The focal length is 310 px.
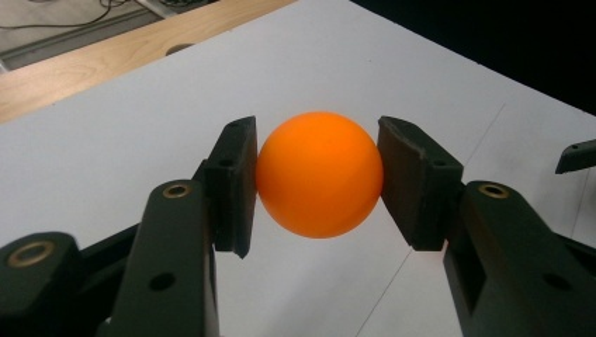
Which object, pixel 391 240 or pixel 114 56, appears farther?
pixel 114 56

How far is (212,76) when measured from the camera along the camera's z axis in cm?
30.9

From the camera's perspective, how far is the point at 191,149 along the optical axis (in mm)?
247

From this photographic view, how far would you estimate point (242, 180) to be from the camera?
83 mm

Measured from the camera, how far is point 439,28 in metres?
0.861

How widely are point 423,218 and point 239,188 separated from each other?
0.168 ft

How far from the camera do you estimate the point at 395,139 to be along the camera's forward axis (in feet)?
0.320

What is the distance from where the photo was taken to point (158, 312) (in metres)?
0.047

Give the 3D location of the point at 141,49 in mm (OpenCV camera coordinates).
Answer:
(-187, -142, 362)

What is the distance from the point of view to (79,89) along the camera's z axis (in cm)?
30.9

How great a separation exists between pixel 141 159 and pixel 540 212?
32.8cm

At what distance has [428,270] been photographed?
20.9 cm

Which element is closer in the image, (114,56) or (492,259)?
(492,259)

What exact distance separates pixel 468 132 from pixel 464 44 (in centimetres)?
67.4

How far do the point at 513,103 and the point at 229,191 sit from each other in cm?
38.4

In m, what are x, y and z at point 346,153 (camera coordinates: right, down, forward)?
(0.015, -0.005, 0.092)

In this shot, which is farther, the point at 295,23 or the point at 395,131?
the point at 295,23

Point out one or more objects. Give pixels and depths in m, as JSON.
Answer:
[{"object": "held ball", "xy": [319, 173], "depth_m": 0.090}]
